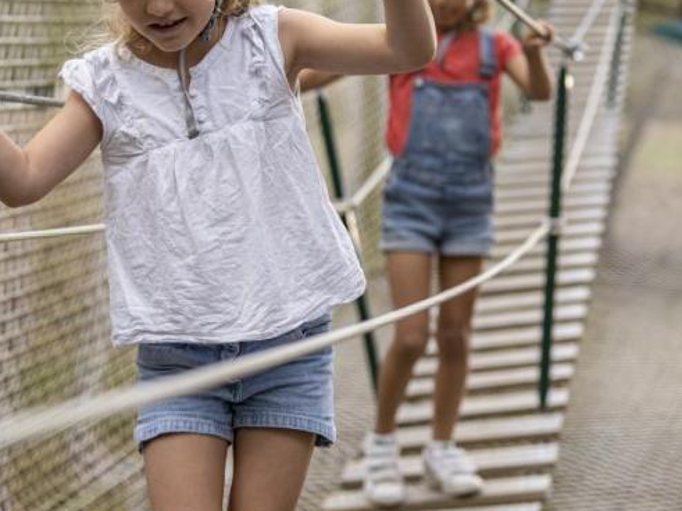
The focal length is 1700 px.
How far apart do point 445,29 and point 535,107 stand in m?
4.03

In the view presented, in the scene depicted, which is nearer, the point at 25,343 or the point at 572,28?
the point at 25,343

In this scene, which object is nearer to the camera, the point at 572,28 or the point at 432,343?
the point at 432,343

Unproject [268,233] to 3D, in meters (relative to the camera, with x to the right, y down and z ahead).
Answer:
(-0.08, -0.02, 1.94)

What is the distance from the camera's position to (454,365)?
3373 mm

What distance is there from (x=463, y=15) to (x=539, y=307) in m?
1.35

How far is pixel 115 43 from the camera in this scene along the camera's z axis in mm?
1986

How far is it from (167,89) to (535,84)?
149 cm

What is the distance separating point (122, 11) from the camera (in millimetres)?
1986

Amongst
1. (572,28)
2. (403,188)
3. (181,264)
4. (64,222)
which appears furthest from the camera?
(572,28)

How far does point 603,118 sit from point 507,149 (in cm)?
46

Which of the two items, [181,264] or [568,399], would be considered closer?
[181,264]

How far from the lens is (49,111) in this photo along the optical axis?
3902mm

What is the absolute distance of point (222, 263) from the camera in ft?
6.30

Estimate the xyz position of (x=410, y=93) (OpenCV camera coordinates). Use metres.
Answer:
(0.14, -0.32, 3.35)

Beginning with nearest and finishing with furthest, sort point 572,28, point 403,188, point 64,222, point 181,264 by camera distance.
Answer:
point 181,264, point 403,188, point 64,222, point 572,28

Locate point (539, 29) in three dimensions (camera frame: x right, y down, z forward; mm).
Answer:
(361, -411, 3087)

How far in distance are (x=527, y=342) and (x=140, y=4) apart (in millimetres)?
2537

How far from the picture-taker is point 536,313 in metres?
4.45

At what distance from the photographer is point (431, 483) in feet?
11.5

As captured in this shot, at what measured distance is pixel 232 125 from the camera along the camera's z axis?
1.94 meters

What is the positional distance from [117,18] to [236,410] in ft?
1.58

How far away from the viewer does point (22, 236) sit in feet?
7.00
